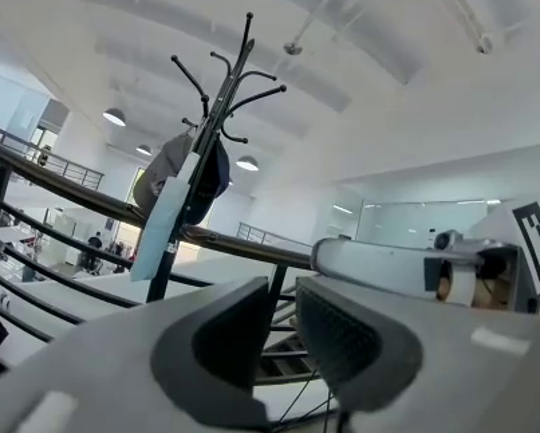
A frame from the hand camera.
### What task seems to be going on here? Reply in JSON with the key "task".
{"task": "unclear; possibly hanging items on a coat rack or taking them off"}

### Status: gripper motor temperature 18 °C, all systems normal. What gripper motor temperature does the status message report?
18 °C

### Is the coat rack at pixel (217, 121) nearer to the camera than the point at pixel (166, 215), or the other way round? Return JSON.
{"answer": "point at pixel (166, 215)"}

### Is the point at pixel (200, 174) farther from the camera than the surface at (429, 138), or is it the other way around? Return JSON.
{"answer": "surface at (429, 138)"}

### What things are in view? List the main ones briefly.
Coat rack, hanging caps or cloth items, light blue item, railing, ceiling lamps, gripper fingers

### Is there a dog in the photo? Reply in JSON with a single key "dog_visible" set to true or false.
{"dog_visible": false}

